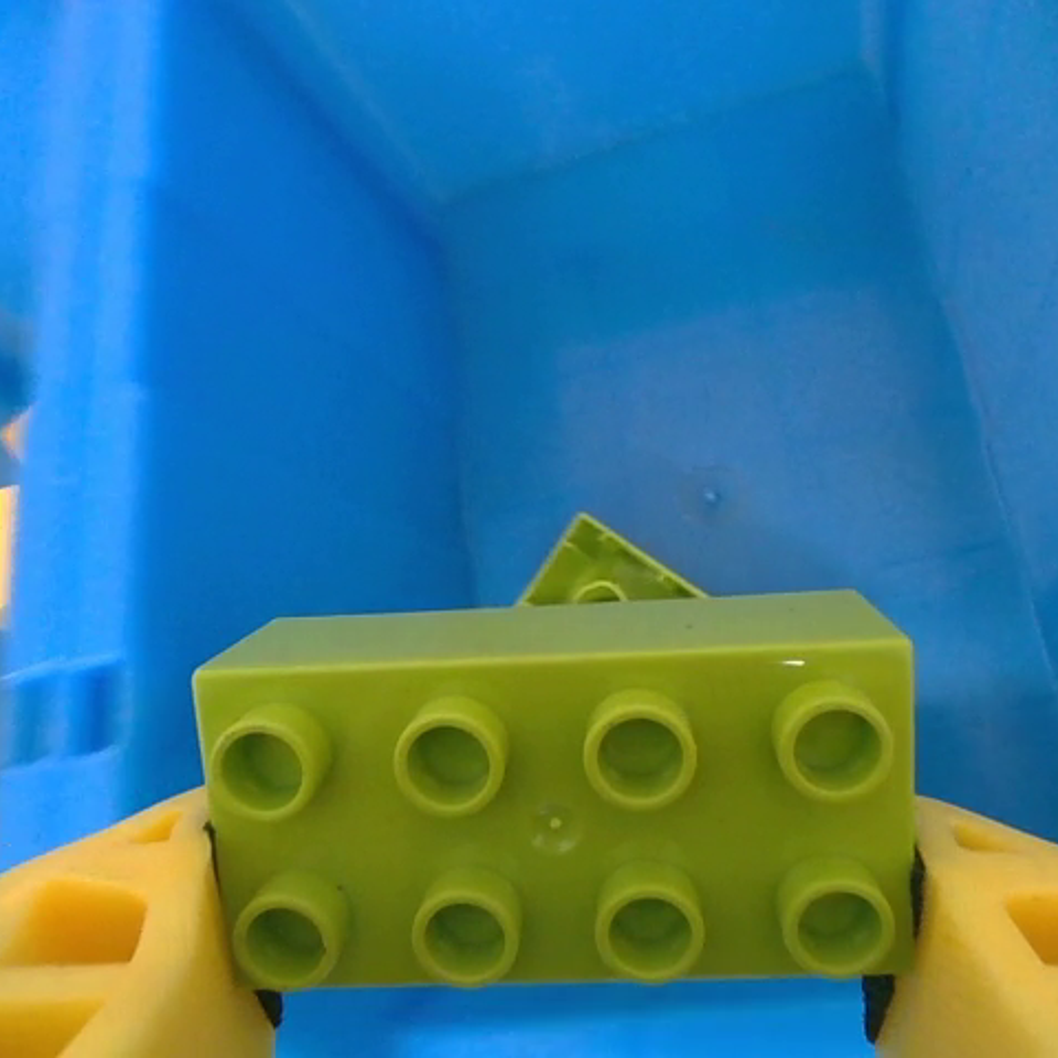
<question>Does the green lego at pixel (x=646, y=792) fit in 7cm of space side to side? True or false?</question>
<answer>True</answer>
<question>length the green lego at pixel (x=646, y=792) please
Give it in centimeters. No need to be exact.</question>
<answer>6cm</answer>
